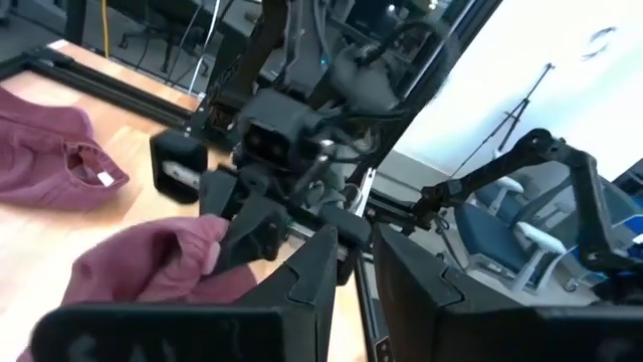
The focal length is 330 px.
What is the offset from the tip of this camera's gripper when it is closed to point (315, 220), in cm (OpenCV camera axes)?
(-1.7, 1.0, 15.1)

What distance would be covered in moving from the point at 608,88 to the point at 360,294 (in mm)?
3148

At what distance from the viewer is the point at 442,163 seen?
10.722 feet

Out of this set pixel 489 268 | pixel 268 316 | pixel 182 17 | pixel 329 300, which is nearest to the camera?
pixel 268 316

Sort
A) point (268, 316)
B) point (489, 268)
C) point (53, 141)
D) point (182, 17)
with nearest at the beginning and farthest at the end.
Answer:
point (268, 316), point (53, 141), point (489, 268), point (182, 17)

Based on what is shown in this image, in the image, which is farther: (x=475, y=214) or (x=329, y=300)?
(x=475, y=214)

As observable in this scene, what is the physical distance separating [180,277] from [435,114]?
123.66 inches

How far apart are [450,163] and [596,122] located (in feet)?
3.961

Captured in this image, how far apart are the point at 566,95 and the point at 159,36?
351.8 cm

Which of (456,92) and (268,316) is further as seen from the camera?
(456,92)

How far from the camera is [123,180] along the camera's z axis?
0.499 meters

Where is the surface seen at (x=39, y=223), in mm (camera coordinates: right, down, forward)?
(-380, 53, 429)

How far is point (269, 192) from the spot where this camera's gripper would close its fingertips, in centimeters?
14.9

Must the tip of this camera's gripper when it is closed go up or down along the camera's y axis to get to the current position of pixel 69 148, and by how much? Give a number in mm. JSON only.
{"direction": "up", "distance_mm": 71}

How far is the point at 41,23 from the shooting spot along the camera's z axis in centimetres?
222.8

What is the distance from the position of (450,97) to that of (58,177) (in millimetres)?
3024

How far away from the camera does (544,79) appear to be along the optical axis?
2735mm

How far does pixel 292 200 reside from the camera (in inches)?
9.90

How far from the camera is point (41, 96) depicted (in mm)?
607

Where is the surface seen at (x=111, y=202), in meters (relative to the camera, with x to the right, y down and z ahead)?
(-0.336, 0.029, 0.509)

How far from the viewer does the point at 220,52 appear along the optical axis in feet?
3.613

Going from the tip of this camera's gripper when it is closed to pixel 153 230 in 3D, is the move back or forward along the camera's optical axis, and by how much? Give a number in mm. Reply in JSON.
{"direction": "forward", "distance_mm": 63}

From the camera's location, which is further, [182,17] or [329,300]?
[182,17]

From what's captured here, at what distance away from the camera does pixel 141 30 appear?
2.832 meters

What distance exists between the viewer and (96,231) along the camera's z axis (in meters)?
0.461

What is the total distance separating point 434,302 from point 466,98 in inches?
127.43

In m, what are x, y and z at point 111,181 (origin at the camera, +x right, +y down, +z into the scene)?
(-0.324, -0.004, 0.490)
